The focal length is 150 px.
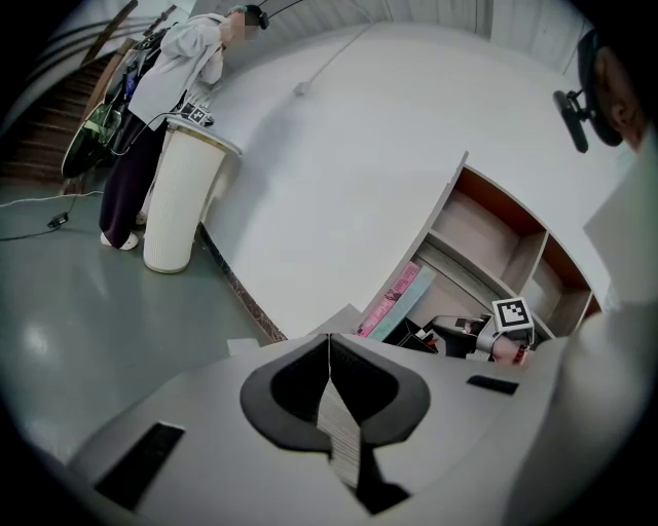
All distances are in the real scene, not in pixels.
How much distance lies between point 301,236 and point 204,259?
0.802m

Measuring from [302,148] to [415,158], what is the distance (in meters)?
0.526

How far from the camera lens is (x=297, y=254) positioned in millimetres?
659

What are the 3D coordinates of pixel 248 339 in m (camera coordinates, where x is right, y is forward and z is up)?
(-0.374, 0.638, -0.372)

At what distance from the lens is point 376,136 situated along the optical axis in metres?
0.509

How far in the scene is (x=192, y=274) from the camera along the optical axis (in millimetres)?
744

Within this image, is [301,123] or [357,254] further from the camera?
[301,123]

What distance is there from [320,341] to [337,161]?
67.9 cm

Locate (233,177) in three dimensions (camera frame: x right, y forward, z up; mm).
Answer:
(-673, 934, 604)

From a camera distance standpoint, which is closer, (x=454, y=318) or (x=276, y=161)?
(x=454, y=318)

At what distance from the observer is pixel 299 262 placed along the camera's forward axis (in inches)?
25.66

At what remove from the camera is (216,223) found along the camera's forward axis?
3.301 ft

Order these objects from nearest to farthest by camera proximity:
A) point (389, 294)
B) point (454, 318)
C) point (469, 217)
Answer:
point (454, 318) < point (389, 294) < point (469, 217)

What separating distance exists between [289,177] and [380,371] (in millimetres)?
813

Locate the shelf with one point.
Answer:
(494, 237)

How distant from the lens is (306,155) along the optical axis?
653 mm

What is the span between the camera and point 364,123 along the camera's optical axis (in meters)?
0.529

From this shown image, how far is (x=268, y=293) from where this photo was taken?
73.0 cm
